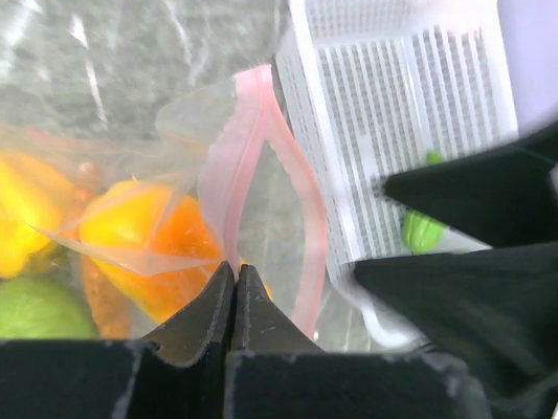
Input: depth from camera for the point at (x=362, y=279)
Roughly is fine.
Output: 173 mm
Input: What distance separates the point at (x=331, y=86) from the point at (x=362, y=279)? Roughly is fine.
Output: 345 mm
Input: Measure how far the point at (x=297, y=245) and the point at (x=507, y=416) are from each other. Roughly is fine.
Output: 289 mm
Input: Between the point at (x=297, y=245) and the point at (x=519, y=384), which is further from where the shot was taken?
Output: The point at (x=297, y=245)
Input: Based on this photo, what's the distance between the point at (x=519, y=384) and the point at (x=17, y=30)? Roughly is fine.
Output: 408 mm
